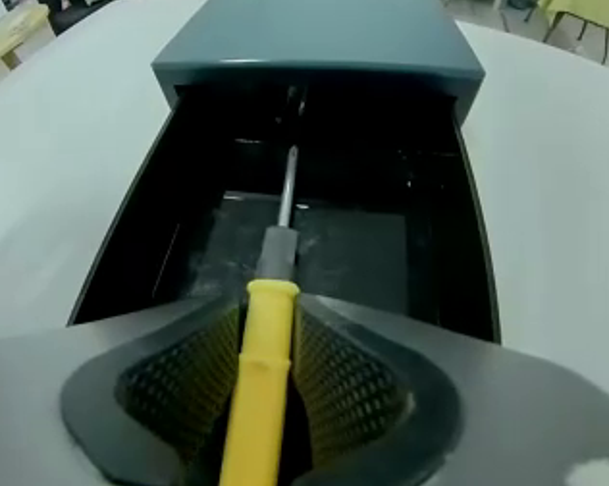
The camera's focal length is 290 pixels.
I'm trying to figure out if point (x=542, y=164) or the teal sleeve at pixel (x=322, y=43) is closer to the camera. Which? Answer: the teal sleeve at pixel (x=322, y=43)
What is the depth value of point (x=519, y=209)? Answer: approximately 15.6 cm
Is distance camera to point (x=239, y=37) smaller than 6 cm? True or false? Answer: false
